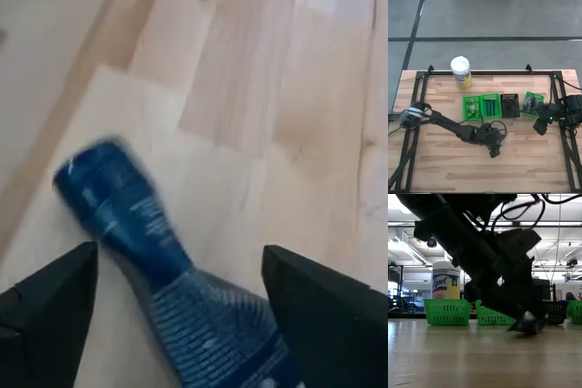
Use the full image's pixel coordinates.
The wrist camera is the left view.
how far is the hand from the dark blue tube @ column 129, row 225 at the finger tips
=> Roughly 1.9 cm.
